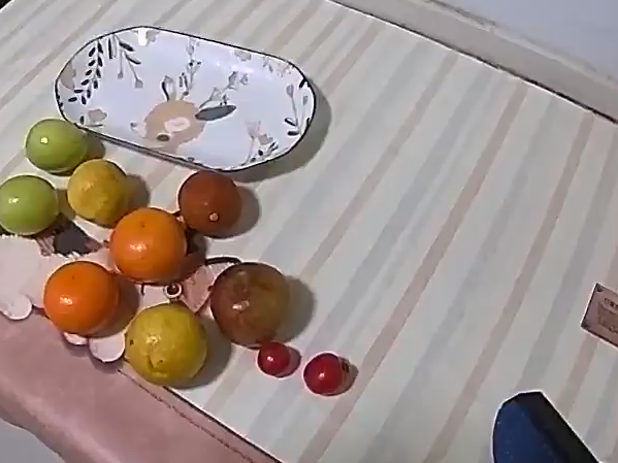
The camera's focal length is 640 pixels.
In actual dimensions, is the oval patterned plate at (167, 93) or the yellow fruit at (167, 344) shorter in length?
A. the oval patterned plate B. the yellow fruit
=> B.
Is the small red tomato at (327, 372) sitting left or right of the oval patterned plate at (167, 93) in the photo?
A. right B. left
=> A.
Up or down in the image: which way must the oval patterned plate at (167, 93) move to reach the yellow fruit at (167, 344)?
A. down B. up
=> A.
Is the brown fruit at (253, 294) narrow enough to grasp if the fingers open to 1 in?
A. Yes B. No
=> B.
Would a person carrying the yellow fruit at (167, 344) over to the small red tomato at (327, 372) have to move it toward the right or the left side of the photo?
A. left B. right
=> B.
